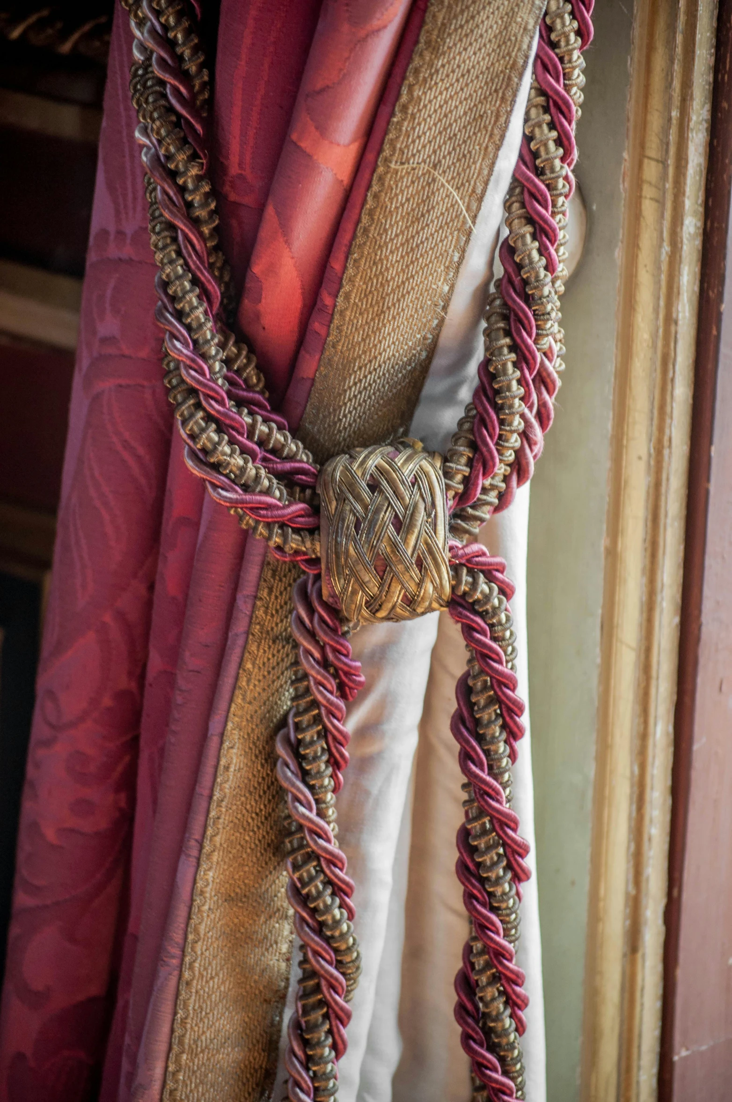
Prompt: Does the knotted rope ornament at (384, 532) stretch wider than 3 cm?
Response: yes

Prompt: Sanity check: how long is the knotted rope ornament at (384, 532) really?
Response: ~6.3 cm

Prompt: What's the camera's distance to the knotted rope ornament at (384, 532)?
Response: ~32.1 cm

